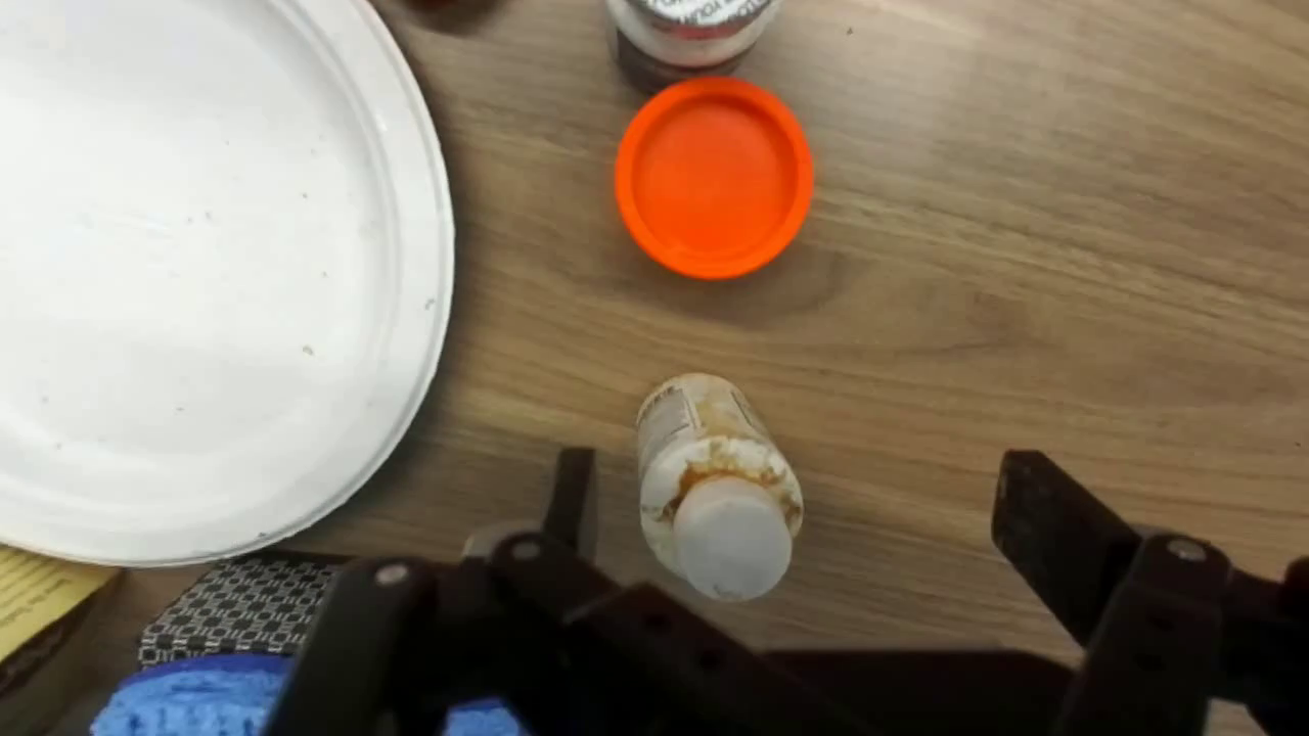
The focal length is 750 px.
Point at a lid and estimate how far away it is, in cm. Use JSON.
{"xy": [716, 162], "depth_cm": 19.4}
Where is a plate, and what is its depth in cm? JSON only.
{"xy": [229, 223], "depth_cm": 24.2}
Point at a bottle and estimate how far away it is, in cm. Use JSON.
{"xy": [720, 487], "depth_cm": 17.1}
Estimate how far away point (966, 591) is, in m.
0.28
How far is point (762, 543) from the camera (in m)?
0.17
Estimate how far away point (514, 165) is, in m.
0.24
